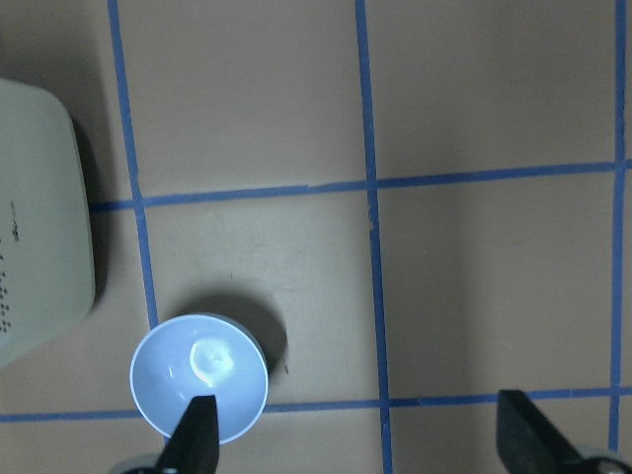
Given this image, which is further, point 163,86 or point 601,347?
point 601,347

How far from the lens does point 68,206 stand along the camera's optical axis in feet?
1.39

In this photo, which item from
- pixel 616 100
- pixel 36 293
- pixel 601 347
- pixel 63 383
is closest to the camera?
pixel 36 293

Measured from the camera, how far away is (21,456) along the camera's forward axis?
21.39 inches

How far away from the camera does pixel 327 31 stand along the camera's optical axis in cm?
43.1

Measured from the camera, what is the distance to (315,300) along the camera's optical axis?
0.49m

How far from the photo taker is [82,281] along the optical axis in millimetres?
445

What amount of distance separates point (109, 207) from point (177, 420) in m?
0.23

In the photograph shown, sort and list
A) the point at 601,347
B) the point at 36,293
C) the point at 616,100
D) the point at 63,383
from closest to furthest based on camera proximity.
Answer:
the point at 36,293
the point at 616,100
the point at 601,347
the point at 63,383

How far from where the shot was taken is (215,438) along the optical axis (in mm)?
137

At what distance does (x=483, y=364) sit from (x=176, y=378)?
32.7 cm

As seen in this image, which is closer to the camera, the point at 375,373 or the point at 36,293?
the point at 36,293

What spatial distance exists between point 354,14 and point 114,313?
395 millimetres

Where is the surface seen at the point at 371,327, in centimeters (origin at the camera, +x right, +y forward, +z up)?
(5.0, 48.8, -9.7)

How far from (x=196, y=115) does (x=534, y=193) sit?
0.34m

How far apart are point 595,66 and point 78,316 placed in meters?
0.54

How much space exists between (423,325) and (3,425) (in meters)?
0.49

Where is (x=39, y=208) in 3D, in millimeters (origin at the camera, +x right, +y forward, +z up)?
(-238, 387, 22)

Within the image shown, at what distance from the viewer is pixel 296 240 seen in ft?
1.55

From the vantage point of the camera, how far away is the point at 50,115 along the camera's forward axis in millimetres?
414

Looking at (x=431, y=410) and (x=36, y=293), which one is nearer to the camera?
(x=36, y=293)

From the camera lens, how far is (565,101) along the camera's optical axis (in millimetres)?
432

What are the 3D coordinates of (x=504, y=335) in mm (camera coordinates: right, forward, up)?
(188, 483, -104)
